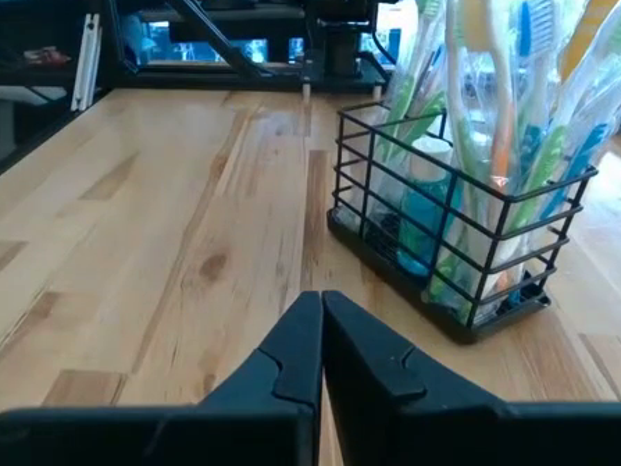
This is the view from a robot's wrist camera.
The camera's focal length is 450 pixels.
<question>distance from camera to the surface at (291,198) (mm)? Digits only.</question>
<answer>414</answer>
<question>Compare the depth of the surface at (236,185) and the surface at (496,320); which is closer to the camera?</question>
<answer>surface at (496,320)</answer>
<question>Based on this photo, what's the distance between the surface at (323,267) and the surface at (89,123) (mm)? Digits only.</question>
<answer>394</answer>
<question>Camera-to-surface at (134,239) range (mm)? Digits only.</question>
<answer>349</answer>
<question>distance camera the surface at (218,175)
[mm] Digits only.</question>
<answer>444</answer>
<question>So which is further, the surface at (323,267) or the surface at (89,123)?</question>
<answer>surface at (89,123)</answer>
